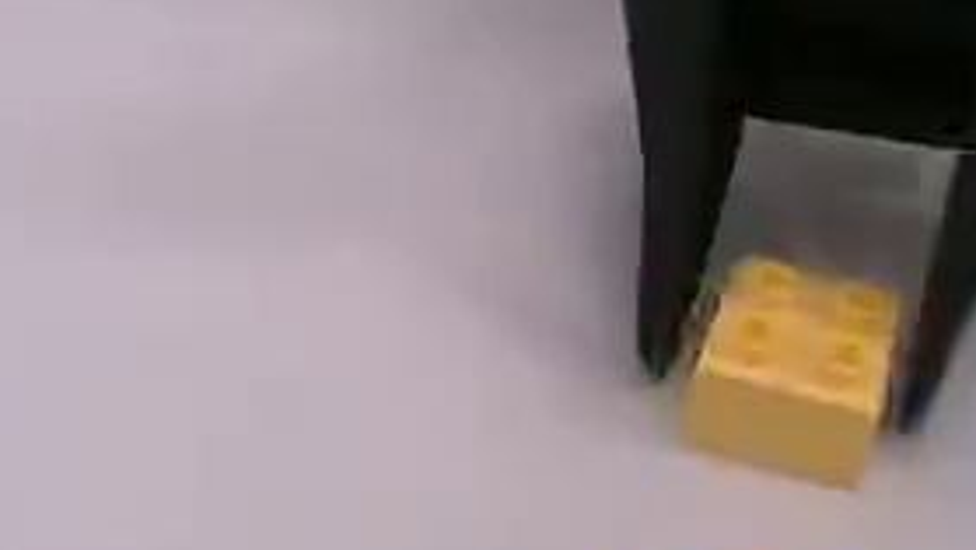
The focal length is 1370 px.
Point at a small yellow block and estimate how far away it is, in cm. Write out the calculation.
Location: (788, 376)
Edges: (765, 466), (811, 275)
Span in pixels = √((811 - 765)² + (466 - 275)²) = 196 px
True span ≈ 3.6 cm
Depth = focal length × true span / span in pixels = 1370 × 3.6 / 196 = 25.2 cm
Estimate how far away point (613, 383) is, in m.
0.262
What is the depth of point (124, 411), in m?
0.250
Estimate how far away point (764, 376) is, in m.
0.235
